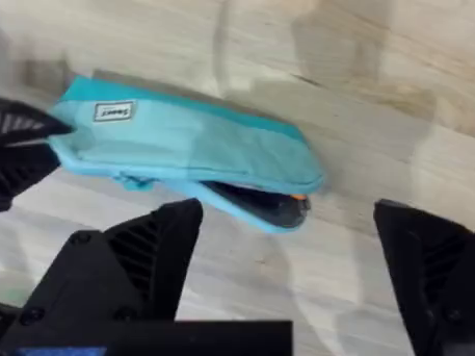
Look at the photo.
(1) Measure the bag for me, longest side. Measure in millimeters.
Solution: 225 millimetres.
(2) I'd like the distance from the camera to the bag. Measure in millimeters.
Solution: 286 millimetres.
